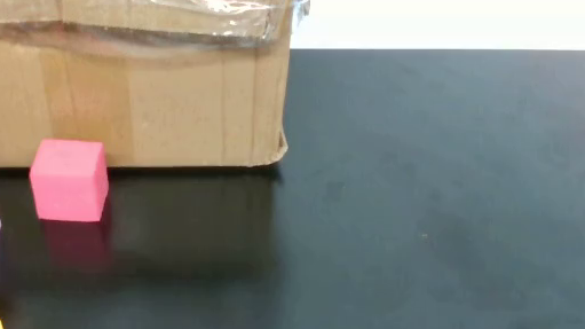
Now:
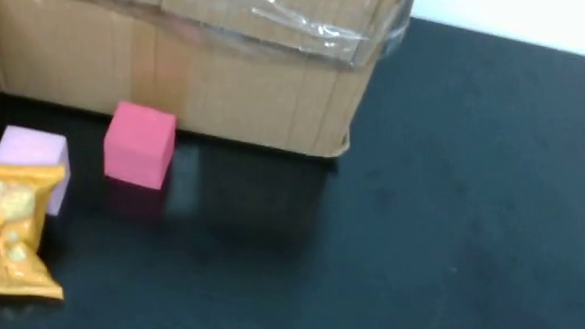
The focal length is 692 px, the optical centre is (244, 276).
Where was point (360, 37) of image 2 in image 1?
[266, 6]
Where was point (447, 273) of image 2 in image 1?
[420, 241]
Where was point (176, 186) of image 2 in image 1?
[119, 220]
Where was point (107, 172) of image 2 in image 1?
[41, 214]
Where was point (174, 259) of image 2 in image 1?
[126, 279]
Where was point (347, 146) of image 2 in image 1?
[285, 148]
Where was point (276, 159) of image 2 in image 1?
[218, 177]
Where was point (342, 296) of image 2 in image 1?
[316, 279]
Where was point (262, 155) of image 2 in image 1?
[203, 176]
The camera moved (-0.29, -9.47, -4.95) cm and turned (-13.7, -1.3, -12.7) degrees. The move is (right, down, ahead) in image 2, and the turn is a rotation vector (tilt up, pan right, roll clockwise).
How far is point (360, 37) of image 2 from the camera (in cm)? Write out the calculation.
In image 1: (266, 6)
Lens distortion: small
With the camera's turn undone = (266, 6) rotated by (13.7, 1.3, 12.7) degrees = (373, -192)
Shift in y = -192 - 37 = -229 px
Pixels from centre = -192 - 276 = -468 px
Depth = (focal length · move down - pixels from centre · move ahead) / shift = (692 · (-9.47) - (-468) · (-4.95)) / (-229) = (-6553.24 - 2316.6) / (-229) = -8869.84 / (-229) = 38.7 cm
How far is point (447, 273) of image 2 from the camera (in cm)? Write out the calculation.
In image 1: (420, 241)
Lens distortion: small
With the camera's turn undone = (420, 241) rotated by (13.7, 1.3, 12.7) degrees = (466, 114)
Shift in y = 114 - 273 = -159 px
Pixels from centre = 114 - 276 = -162 px
Depth = (focal length · move down - pixels from centre · move ahead) / shift = (692 · (-9.47) - (-162) · (-4.95)) / (-159) = (-6553.24 - 801.9) / (-159) = -7355.14 / (-159) = 46.3 cm
